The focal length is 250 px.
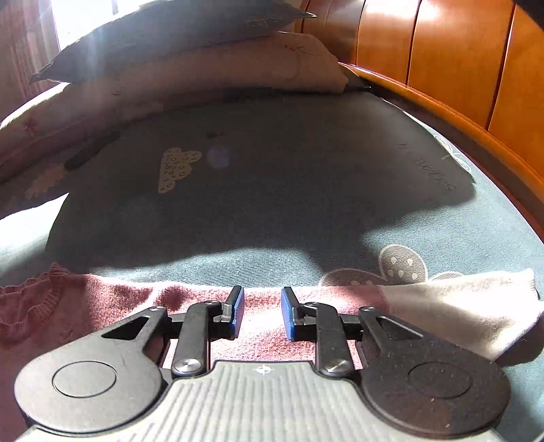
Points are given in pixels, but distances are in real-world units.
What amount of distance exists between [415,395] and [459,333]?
0.184m

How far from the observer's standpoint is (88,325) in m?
0.194

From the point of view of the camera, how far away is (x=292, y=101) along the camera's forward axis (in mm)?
559

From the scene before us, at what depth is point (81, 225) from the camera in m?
0.311

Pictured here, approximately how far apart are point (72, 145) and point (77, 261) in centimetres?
53.1

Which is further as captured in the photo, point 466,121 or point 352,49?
point 352,49

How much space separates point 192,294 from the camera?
0.701ft

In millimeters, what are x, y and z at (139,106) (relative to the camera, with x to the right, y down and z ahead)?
(-330, -339, 560)

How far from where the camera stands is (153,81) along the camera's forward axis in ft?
1.630

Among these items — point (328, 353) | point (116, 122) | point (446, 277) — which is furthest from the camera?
point (116, 122)

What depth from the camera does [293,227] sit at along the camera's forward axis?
0.895 ft

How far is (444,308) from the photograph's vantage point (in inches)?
7.16

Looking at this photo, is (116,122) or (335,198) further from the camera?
(116,122)

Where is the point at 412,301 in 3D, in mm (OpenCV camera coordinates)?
(133, 61, 194)

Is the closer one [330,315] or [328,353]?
[328,353]

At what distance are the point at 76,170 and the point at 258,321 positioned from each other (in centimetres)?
53.7

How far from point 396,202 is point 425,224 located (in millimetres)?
48

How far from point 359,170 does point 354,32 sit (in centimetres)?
64.4

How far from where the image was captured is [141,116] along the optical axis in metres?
0.582

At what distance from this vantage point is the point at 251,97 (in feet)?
1.967

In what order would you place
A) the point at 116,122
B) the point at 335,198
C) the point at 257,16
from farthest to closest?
the point at 116,122 → the point at 257,16 → the point at 335,198

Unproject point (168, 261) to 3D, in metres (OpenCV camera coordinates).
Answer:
(-0.099, 0.030, 0.252)

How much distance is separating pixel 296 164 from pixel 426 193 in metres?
0.193
